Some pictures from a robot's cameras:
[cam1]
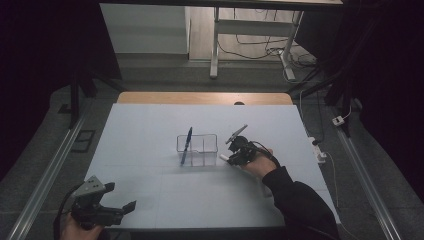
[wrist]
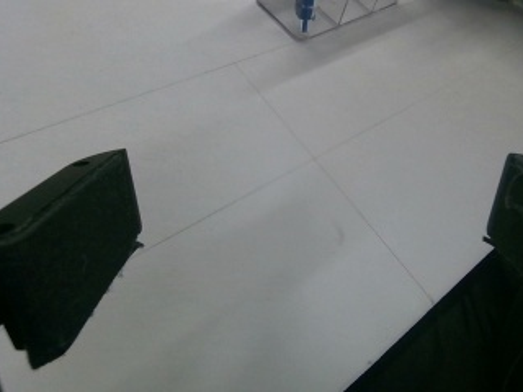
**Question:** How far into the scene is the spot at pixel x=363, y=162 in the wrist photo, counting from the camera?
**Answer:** approx. 224 millimeters

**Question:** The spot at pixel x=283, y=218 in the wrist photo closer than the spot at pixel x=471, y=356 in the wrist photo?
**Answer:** yep

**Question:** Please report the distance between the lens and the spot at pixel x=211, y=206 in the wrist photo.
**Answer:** approx. 195 millimeters

